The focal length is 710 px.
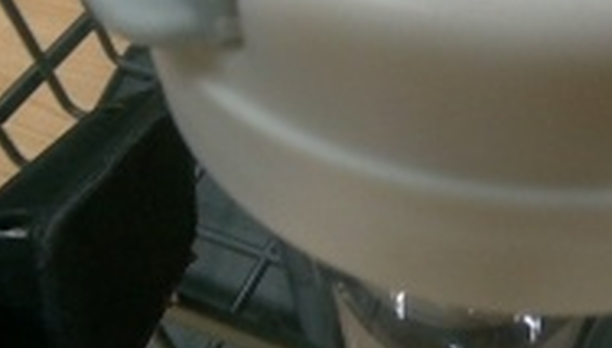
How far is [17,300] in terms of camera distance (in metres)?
0.068

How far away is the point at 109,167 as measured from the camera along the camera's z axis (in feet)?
0.244

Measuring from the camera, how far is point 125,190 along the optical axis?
0.077 m

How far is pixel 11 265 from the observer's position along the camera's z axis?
66 millimetres

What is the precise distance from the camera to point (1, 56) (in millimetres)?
281

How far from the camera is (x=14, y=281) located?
0.067 meters

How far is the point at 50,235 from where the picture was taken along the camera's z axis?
0.217 feet

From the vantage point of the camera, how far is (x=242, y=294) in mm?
190
